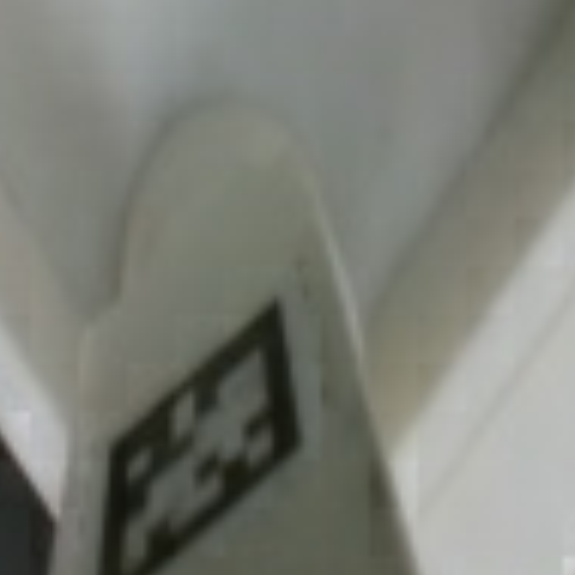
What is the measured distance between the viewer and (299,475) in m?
0.08

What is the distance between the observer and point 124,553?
83 millimetres

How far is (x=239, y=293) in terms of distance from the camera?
0.10 metres

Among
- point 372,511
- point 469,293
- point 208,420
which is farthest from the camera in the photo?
point 469,293

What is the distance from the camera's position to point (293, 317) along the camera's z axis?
93 mm

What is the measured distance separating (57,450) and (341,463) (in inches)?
2.28

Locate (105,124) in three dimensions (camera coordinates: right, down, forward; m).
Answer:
(-0.027, -0.014, 0.141)

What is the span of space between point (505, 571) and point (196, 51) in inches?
2.38

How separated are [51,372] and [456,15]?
6.6cm

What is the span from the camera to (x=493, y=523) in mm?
132

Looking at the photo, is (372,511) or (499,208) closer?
(372,511)

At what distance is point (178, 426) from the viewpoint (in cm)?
9.2

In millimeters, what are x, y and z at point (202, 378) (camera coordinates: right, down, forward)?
(-8, 5, 95)

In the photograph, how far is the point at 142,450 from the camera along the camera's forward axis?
92 mm

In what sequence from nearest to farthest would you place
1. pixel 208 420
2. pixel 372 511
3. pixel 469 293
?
pixel 372 511 < pixel 208 420 < pixel 469 293

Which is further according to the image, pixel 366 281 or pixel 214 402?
pixel 366 281

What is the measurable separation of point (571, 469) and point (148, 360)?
0.06m

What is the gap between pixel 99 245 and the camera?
5.66 inches

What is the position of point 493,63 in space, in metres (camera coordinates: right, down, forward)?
(0.031, -0.019, 0.146)

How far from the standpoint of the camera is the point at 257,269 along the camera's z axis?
103 millimetres

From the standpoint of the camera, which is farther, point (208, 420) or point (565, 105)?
point (565, 105)

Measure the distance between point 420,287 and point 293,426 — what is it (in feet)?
0.21

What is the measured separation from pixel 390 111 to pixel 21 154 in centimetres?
5.6
